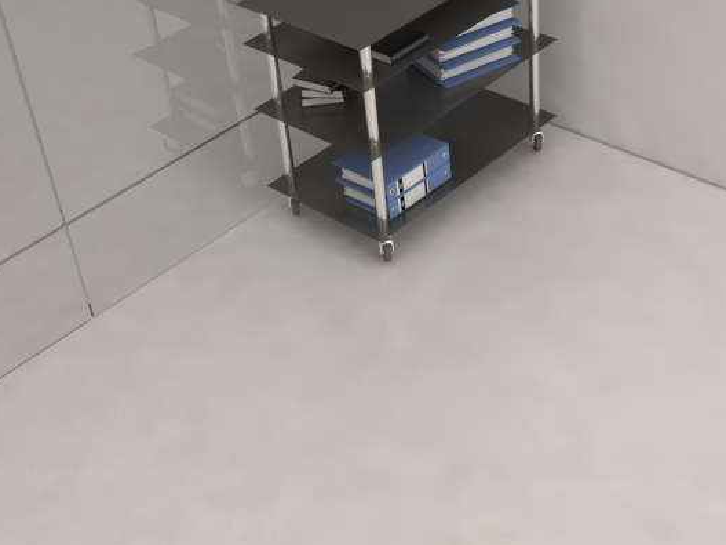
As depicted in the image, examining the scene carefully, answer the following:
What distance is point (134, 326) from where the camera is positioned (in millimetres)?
4089

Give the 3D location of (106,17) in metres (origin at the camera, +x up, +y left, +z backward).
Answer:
(0.77, 0.78, -3.70)

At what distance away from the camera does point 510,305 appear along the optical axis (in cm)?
399

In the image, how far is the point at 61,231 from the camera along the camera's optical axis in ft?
12.8

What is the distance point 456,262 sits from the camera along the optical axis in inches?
165

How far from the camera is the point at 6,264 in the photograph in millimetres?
3785

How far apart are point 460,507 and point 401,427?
1.16ft

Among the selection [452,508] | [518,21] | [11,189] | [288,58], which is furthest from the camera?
[518,21]

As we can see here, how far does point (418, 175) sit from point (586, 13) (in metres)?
0.90

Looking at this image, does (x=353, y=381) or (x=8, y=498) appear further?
(x=353, y=381)

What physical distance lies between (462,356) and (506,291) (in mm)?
341

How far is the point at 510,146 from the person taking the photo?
447cm

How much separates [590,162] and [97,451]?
2121 millimetres

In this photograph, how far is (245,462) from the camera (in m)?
3.56

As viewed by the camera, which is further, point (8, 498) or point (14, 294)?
point (14, 294)

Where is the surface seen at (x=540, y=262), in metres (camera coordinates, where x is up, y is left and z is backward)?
(0.03, -0.60, -4.15)

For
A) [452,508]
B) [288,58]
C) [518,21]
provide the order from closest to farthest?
1. [452,508]
2. [288,58]
3. [518,21]

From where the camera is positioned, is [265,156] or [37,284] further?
[265,156]

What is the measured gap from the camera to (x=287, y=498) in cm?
344

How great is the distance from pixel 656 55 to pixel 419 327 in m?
1.31

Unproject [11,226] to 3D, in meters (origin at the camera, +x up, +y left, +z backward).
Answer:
(0.14, 1.08, -3.75)

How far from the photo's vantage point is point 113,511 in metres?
3.46

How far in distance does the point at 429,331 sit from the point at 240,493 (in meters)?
0.84
